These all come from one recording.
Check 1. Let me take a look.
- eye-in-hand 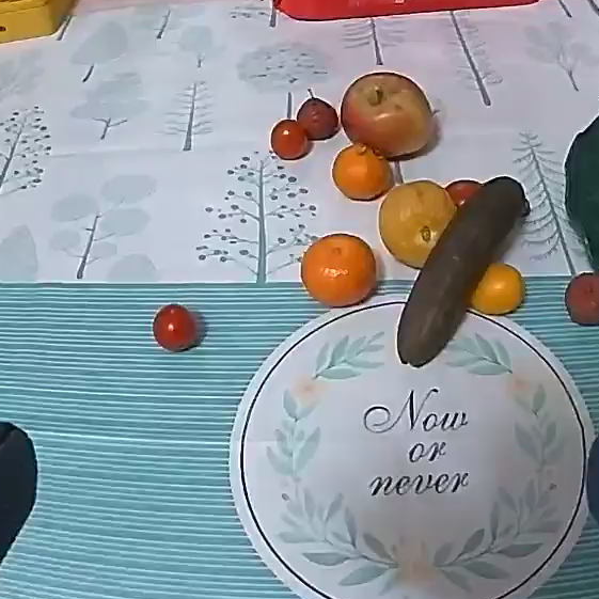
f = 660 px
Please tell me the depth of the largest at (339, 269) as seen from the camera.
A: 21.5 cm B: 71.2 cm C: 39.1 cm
C
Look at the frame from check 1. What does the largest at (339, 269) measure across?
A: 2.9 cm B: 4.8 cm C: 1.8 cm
B
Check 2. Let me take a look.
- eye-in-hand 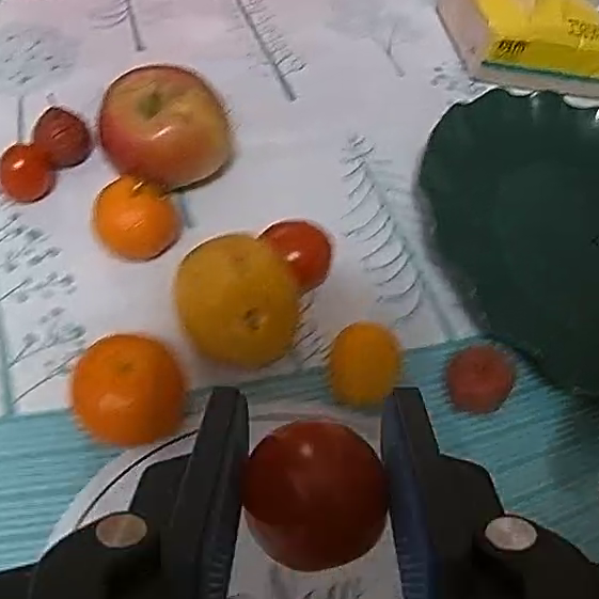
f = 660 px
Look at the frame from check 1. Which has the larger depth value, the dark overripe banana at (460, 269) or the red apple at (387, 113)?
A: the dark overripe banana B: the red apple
B
